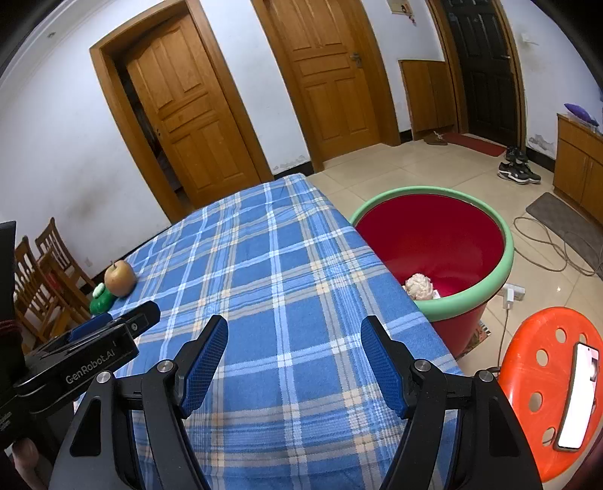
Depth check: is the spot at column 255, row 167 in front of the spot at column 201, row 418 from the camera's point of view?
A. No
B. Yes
A.
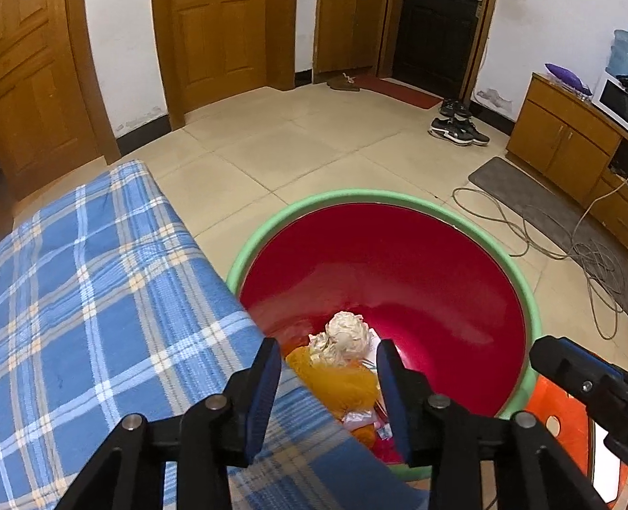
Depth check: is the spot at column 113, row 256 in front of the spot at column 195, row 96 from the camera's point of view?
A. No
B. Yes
B.
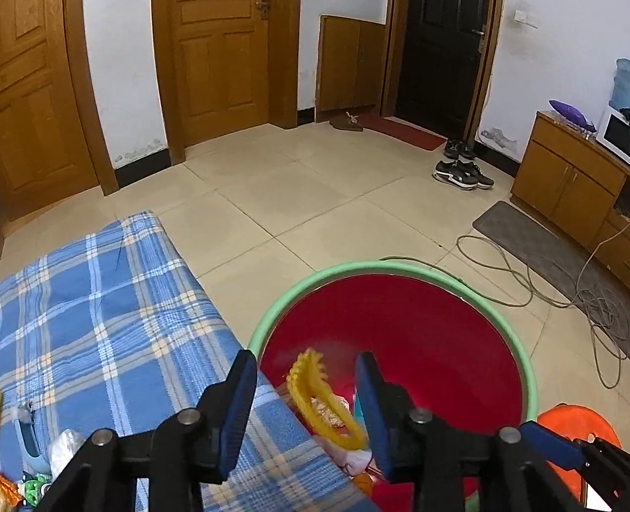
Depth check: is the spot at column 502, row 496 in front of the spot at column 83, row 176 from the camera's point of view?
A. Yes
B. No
A.
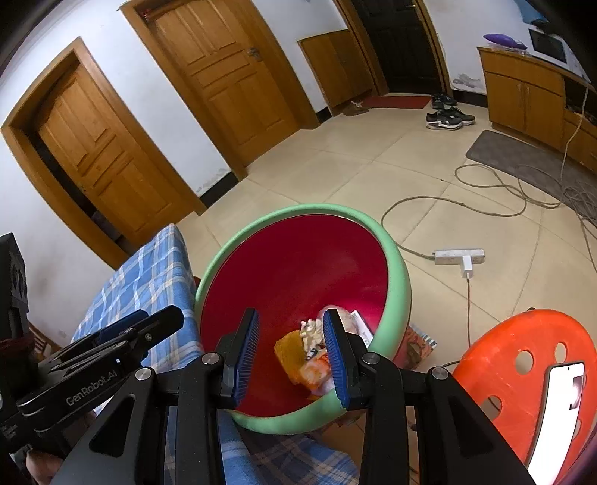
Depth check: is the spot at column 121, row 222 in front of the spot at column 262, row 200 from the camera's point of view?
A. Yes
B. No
B.
